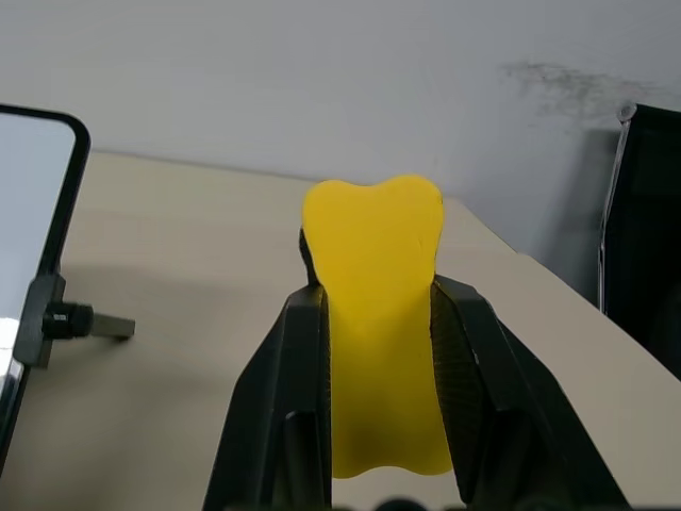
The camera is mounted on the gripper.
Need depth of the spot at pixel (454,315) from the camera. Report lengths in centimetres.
~7.9 cm
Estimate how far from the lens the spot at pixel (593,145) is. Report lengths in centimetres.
~72.8 cm
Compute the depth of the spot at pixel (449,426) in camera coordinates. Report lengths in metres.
~0.080 m
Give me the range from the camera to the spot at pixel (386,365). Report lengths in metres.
~0.091 m
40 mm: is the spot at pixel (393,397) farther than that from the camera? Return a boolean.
true
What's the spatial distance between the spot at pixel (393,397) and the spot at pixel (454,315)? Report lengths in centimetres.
~2.4 cm
